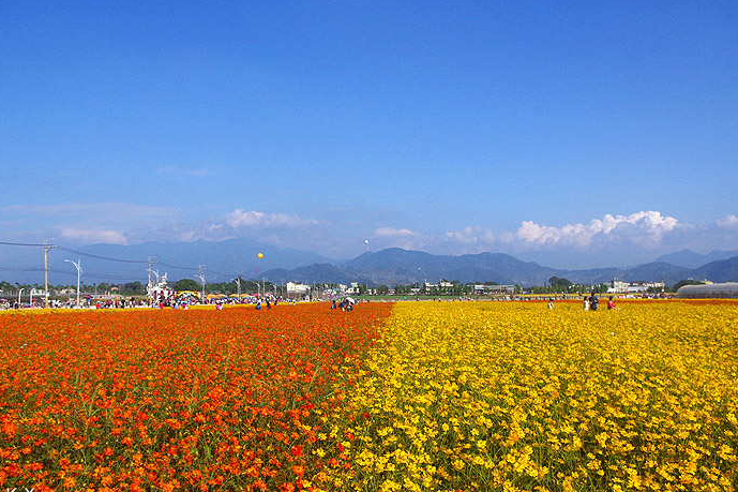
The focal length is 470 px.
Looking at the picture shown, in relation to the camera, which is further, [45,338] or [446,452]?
[45,338]

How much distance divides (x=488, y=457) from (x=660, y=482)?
58.2 inches

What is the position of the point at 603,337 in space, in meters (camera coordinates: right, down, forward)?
(5.75, 2.27, 11.64)

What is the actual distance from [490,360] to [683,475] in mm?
4740

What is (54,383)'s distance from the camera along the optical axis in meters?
7.08

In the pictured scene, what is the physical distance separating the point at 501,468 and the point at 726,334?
12942 millimetres

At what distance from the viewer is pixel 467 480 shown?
422 cm

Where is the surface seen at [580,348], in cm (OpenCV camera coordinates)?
(420, 208, 943)

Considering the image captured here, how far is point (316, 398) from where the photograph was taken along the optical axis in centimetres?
637

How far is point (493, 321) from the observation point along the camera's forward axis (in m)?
16.7

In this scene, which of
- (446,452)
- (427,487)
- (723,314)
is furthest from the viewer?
(723,314)

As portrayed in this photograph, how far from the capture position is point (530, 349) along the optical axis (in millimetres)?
9200

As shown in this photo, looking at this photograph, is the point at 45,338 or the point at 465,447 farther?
the point at 45,338

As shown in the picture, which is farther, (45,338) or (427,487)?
(45,338)

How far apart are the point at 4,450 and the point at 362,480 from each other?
3.40 metres

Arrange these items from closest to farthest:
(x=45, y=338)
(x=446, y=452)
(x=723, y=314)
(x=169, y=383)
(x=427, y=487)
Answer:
(x=427, y=487) < (x=446, y=452) < (x=169, y=383) < (x=45, y=338) < (x=723, y=314)

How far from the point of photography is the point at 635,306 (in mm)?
36550

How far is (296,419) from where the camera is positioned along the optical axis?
4902 mm

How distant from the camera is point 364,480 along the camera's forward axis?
3858 millimetres

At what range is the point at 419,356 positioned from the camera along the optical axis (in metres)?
8.91

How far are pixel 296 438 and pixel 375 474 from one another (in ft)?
3.74

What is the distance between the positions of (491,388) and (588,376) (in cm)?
179

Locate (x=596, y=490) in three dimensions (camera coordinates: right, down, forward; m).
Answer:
(1.92, 2.08, 3.98)
